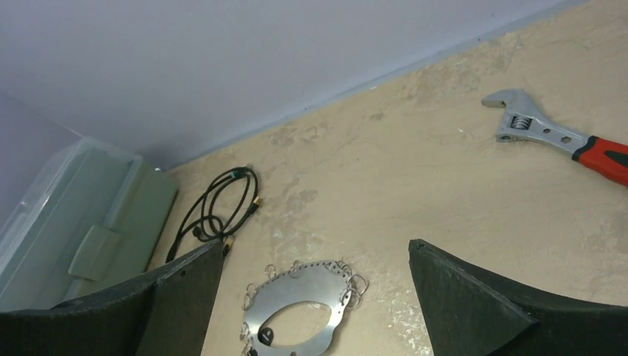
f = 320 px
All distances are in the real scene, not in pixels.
- I want to know how far pixel x=140, y=33 is from pixel x=558, y=335.
- 65.5 cm.
- I want to know how far pixel x=228, y=170 is from pixel x=509, y=245.
- 49.3 cm.
- I want to know how far pixel x=401, y=336 is from pixel x=486, y=241.
- 13.0 cm.
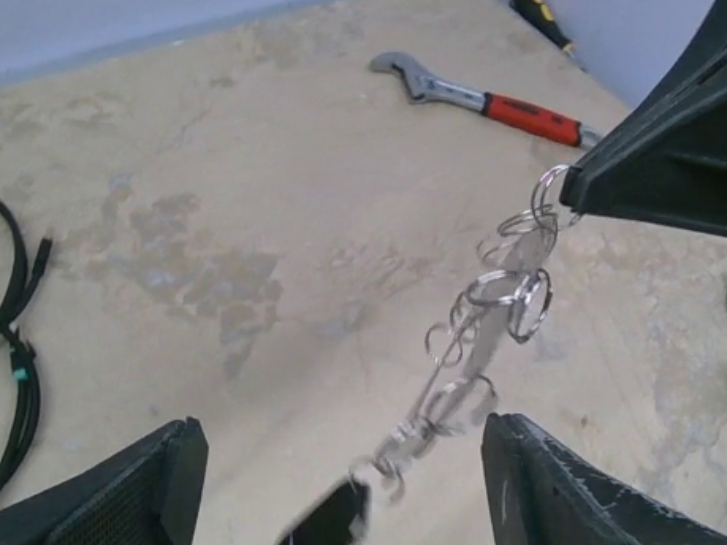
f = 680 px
- I want to know how far pixel x=290, y=434 is from pixel x=721, y=281.
- 44.6 cm.
- I want to know how far pixel x=358, y=406 is from pixel x=707, y=35.
- 31.8 cm.
- I want to know how far pixel x=16, y=221 is from pixel x=87, y=113.
- 13.1 cm.
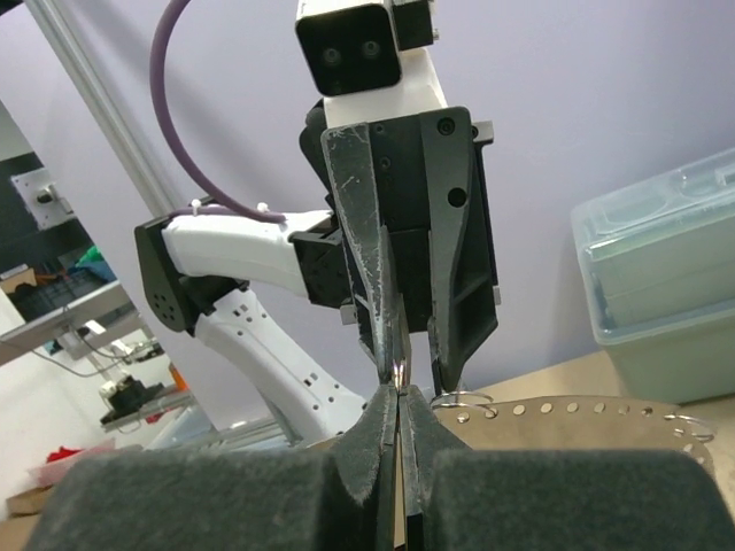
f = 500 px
- I want to know how far pixel x=91, y=40 is from pixel x=208, y=26.
- 19.0 cm.
- I want to know how far pixel x=121, y=55 is from pixel x=146, y=111.
- 8.4 cm.
- I want to know how far pixel x=13, y=234 is from pixel x=424, y=160.
- 120.8 cm.
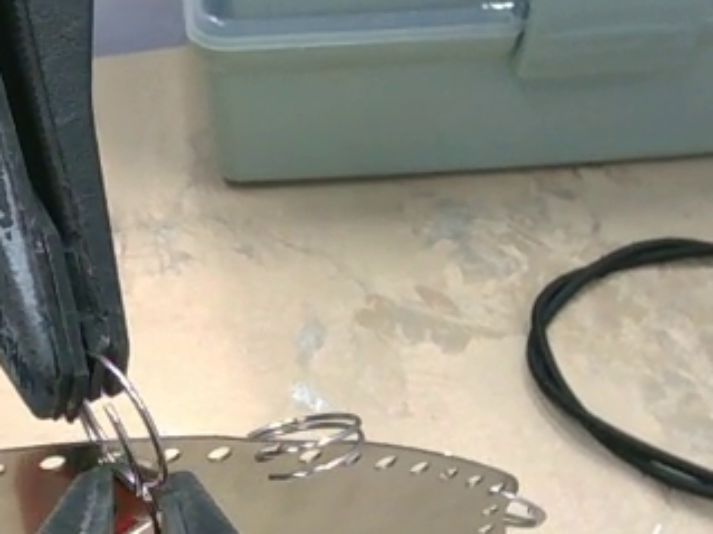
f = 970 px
- I want to know how far pixel x=711, y=255 is from pixel x=289, y=54.
- 25.4 cm.
- I want to know how far pixel x=439, y=1 is from pixel x=41, y=166.
- 40.9 cm.
- I want to know how far pixel x=405, y=224 is from pixel x=159, y=287.
- 14.7 cm.
